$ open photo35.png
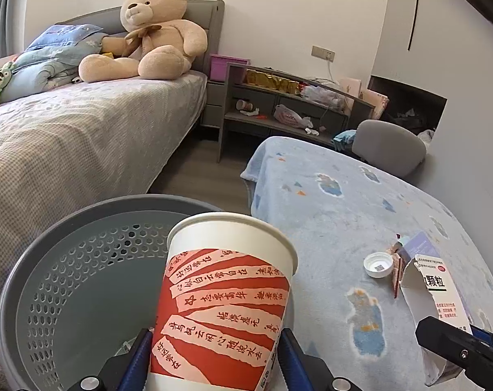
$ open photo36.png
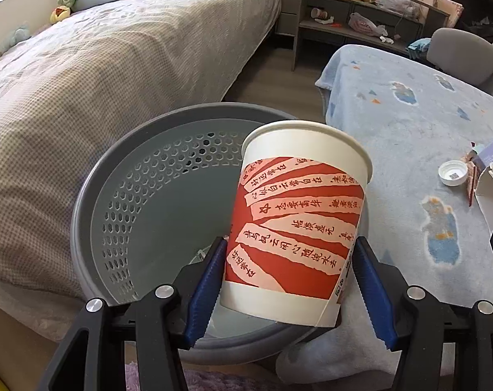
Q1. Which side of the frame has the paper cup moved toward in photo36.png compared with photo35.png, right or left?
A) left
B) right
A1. B

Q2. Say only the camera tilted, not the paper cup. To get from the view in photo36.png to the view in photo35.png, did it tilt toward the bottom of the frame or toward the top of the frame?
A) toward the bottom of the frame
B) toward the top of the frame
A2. B

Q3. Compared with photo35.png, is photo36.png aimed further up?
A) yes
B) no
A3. B

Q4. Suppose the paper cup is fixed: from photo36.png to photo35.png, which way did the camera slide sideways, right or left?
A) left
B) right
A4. B

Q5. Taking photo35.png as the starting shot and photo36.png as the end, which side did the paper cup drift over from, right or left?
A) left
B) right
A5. A

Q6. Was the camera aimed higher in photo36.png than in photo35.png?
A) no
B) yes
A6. A

